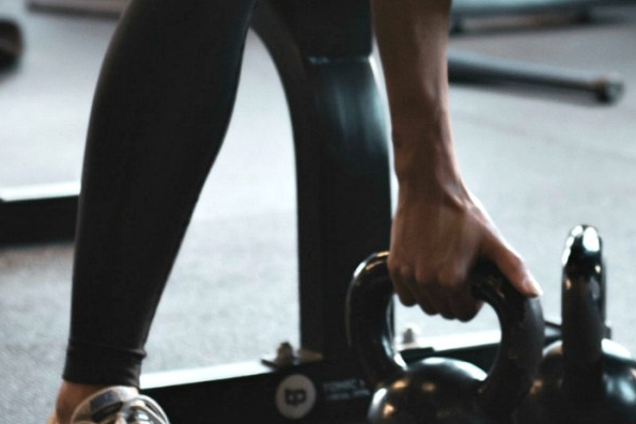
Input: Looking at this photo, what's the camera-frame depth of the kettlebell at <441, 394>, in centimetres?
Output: Its depth is about 218.8 centimetres.
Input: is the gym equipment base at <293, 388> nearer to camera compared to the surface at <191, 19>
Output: No.
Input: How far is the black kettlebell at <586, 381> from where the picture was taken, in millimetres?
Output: Close to 2274 millimetres.
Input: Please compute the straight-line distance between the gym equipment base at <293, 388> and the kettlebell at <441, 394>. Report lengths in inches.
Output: approx 13.2 inches
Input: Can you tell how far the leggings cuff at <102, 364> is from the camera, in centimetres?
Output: I'd say 217.4 centimetres.
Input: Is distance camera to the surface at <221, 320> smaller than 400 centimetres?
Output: Yes.
